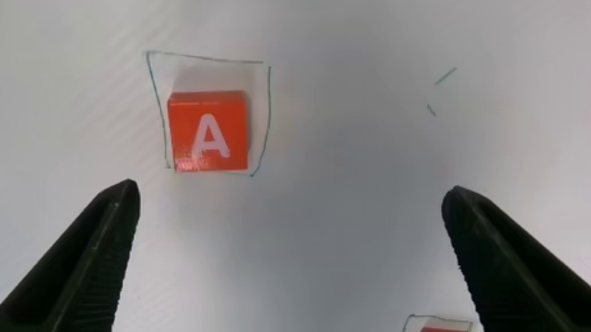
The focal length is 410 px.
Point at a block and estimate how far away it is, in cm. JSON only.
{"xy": [205, 113], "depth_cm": 15.9}
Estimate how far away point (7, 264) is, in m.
0.203
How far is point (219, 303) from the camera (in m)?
0.220
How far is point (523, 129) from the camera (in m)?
0.183
